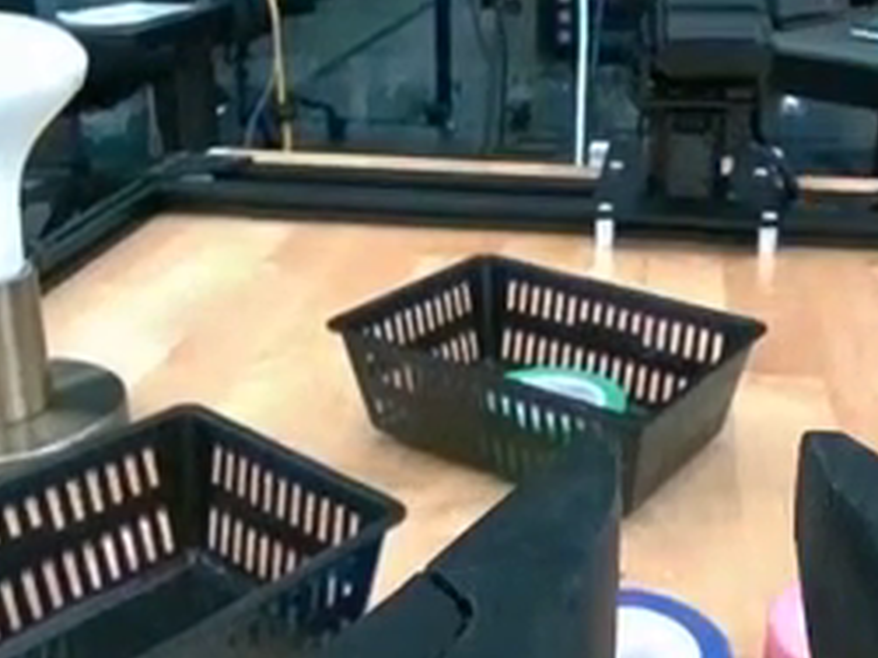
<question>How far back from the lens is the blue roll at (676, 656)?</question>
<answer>Roughly 344mm.</answer>
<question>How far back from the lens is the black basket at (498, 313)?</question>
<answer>Roughly 564mm.</answer>
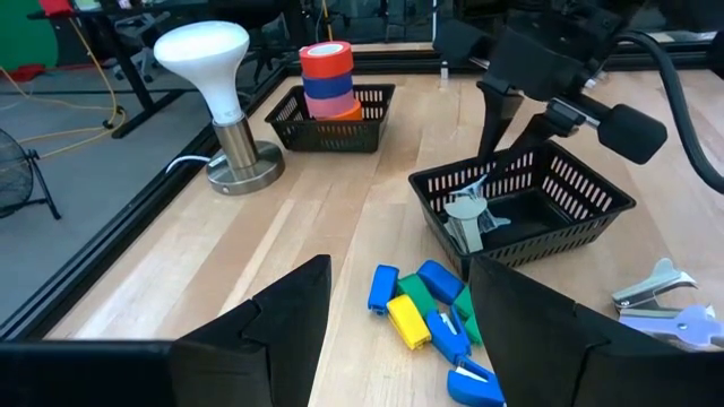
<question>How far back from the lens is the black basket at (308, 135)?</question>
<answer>Roughly 484mm.</answer>
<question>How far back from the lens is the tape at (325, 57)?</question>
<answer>Roughly 428mm.</answer>
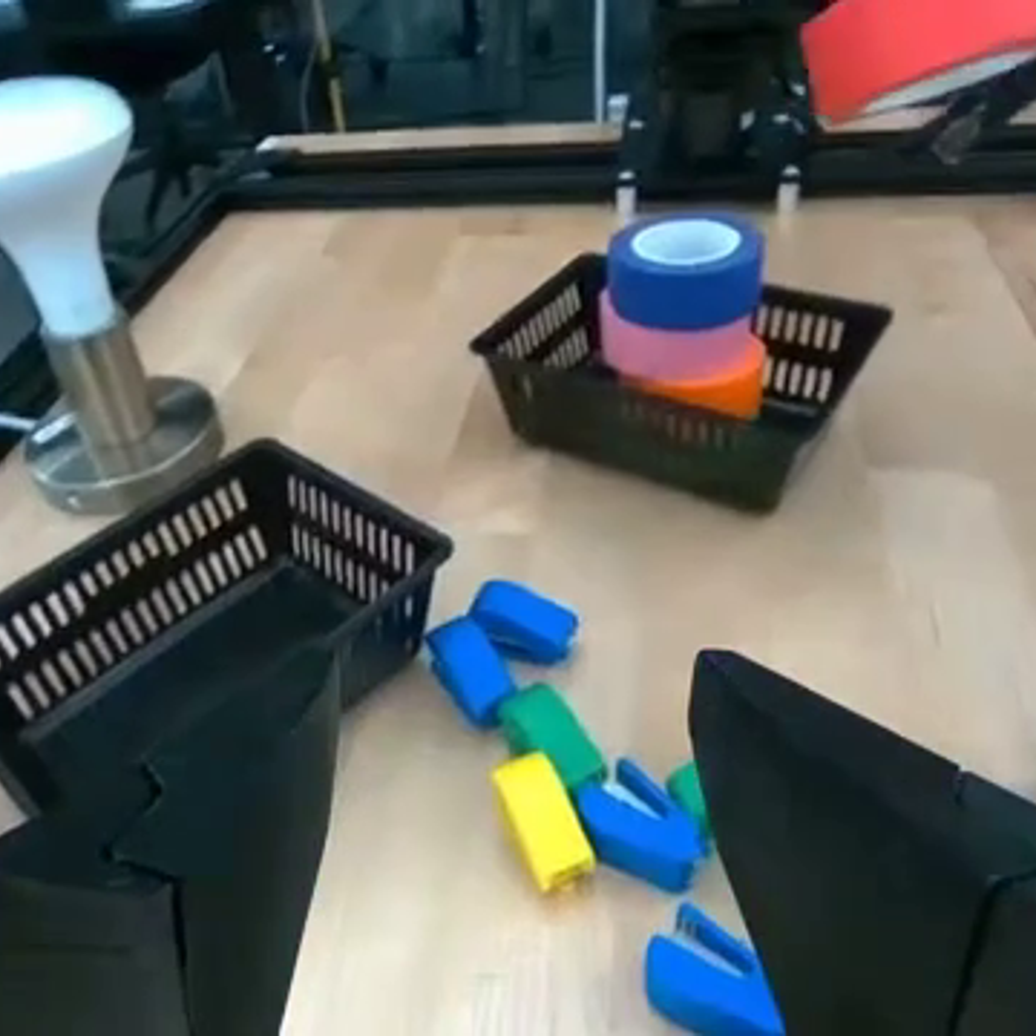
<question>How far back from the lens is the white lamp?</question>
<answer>Roughly 363mm.</answer>
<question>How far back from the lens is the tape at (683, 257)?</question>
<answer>Roughly 366mm.</answer>
